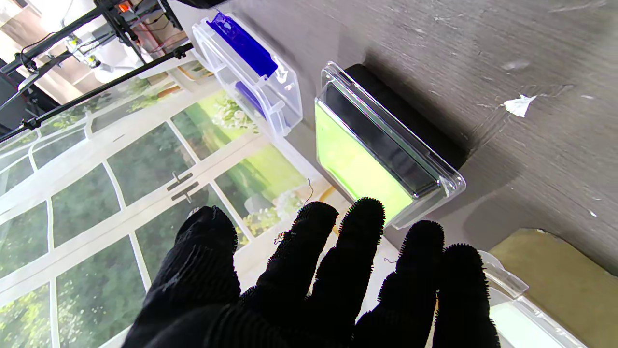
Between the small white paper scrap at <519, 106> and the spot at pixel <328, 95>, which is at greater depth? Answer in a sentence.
Seen from the camera, of the small white paper scrap at <519, 106> and the spot at pixel <328, 95> the further one is the spot at pixel <328, 95>.

